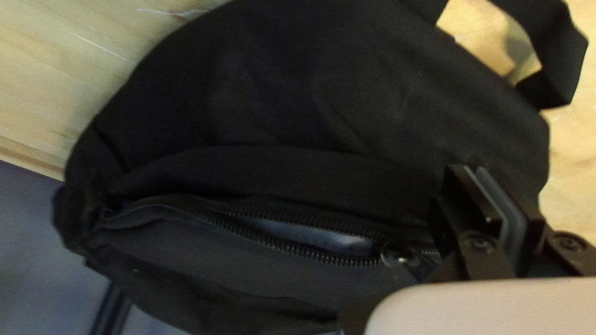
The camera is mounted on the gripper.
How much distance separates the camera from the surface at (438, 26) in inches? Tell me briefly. Somewhere near 8.8 inches.
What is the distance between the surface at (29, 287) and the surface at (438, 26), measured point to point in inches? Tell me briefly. approx 25.9 inches
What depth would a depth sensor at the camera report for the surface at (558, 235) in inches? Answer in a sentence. Its depth is about 4.6 inches.
